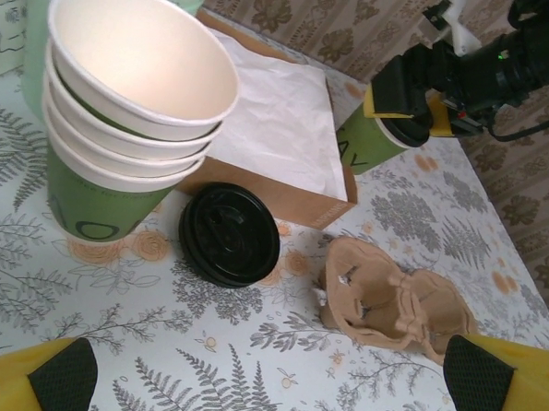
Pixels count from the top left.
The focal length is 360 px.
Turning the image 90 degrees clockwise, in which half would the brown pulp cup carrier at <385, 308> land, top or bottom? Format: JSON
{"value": "bottom"}
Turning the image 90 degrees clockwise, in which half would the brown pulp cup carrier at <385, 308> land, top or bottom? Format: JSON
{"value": "bottom"}
